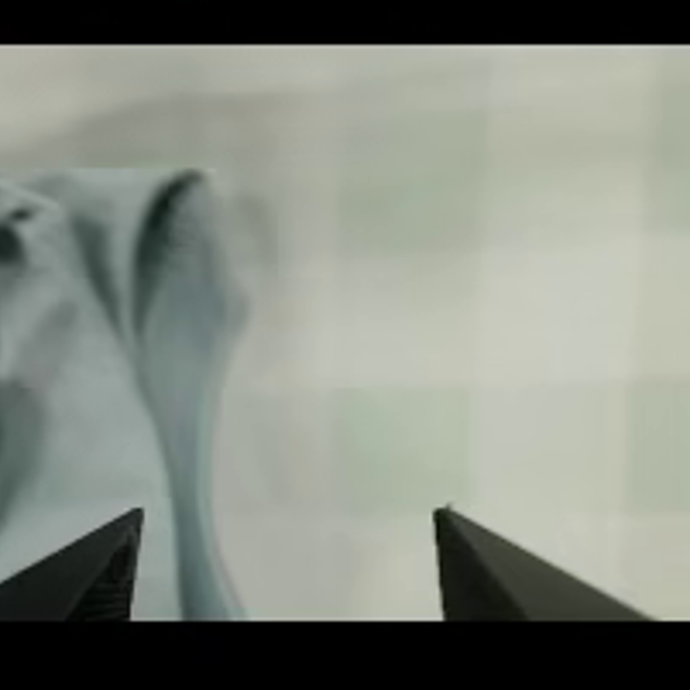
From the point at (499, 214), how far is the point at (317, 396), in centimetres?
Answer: 8 centimeters.
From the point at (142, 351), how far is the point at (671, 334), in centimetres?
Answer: 16 centimeters.
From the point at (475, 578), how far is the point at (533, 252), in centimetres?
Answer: 11 centimeters.
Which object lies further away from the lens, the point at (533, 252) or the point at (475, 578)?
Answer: The point at (533, 252).
